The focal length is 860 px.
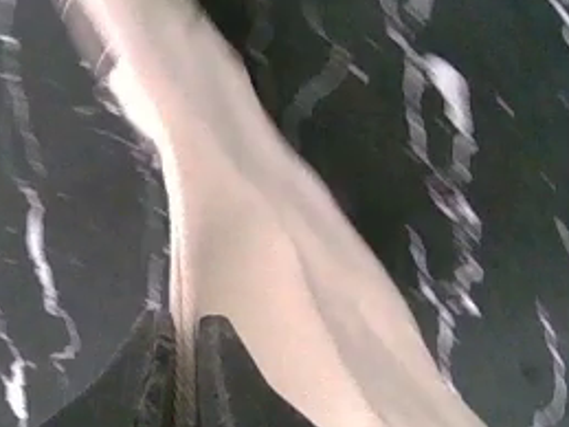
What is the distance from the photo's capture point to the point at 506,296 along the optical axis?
0.947 feet

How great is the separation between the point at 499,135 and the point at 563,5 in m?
0.044

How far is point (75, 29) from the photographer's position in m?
0.369

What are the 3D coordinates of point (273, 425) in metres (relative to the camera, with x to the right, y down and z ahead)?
(-0.001, 0.023, 0.093)

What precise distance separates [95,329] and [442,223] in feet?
0.531

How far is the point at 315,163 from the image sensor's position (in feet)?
1.048

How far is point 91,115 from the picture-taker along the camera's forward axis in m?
0.367

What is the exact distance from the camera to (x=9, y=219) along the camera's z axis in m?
0.394

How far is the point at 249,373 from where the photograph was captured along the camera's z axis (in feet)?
0.366

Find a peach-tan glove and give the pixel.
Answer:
[240, 216]

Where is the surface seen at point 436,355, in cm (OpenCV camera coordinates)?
(5.1, 4.8, 30.0)

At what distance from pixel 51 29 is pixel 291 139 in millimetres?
130

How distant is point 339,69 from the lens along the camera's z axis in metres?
0.312

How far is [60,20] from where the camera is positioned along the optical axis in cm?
37.3
